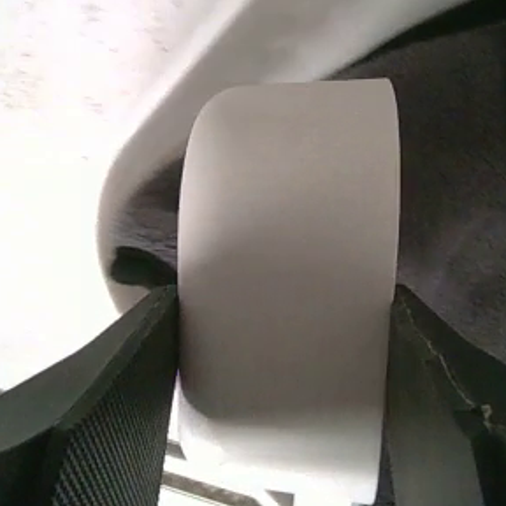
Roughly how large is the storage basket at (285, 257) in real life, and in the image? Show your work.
Physical size ≈ 8.3 cm
Opposite edges: (277, 489), (294, 85)
Size in pixels = sqrt((294 - 277)^2 + (489 - 85)^2) = 404 px
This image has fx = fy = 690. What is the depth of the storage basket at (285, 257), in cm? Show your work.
Depth = focal length * physical size / size in pixels = 690 * 8.3 / 404 = 14.2 cm
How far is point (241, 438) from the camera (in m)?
0.138
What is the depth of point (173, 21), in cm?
24.5
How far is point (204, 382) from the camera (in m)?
0.137
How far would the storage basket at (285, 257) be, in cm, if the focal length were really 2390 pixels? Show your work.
Depth = focal length * physical size / size in pixels = 2390 * 8.3 / 404 = 49.1 cm
